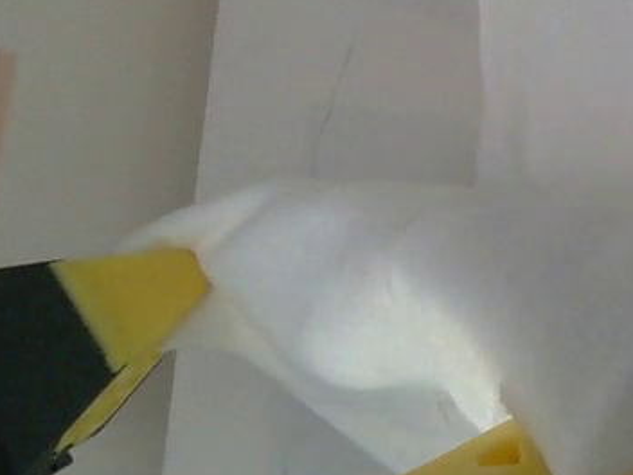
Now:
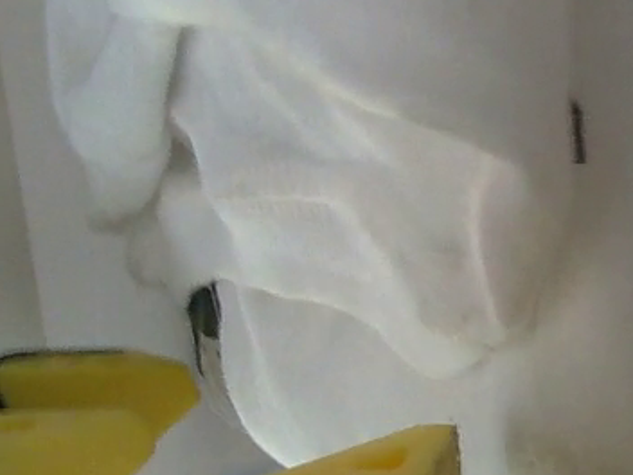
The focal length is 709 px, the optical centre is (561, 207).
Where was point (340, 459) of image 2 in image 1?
on the gripper
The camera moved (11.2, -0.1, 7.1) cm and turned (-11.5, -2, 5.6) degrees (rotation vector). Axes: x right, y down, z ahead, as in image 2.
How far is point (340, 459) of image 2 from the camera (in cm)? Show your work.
Match in image 1: it moves with the camera, so can't triangulate
Estimated depth ≈ 8.0 cm
